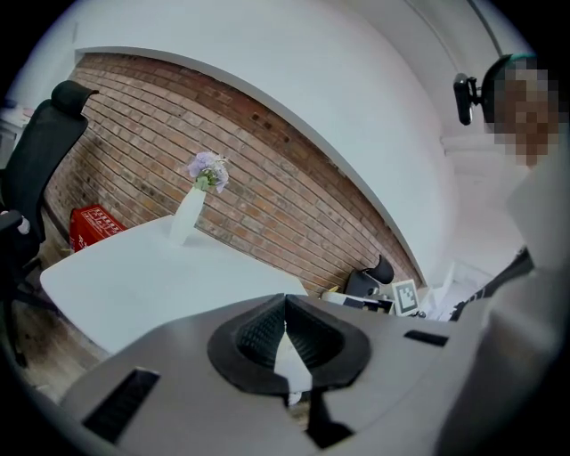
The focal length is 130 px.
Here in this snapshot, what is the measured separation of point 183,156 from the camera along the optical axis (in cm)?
51.7

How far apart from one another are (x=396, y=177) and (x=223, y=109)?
1.108 m

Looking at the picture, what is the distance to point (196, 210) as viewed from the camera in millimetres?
412

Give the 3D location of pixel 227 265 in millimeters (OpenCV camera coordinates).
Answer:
(-235, 156, 519)

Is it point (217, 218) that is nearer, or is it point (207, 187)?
point (207, 187)

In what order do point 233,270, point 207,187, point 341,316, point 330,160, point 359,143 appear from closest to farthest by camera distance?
point 341,316 → point 207,187 → point 233,270 → point 359,143 → point 330,160

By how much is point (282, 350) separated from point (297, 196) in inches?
26.11

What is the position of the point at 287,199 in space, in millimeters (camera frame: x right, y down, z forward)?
(13, -155, 708)

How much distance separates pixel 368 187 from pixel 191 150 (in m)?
0.947

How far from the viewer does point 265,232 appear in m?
0.721

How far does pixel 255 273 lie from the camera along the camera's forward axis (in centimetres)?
59.9

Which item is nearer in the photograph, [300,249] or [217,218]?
[217,218]

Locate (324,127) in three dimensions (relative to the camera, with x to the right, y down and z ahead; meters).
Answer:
(0.184, -0.463, 0.522)

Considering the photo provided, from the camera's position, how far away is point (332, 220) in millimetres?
820

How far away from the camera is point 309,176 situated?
2.327 feet

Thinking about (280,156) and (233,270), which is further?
(280,156)

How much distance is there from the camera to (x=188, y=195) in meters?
0.376

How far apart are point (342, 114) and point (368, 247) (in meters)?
0.938

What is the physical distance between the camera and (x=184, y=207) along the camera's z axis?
0.378 metres

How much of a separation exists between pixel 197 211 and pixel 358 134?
2.732ft

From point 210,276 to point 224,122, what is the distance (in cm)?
69.5

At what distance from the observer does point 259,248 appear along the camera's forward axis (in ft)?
2.407

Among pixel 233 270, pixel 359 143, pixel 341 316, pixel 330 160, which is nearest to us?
pixel 341 316
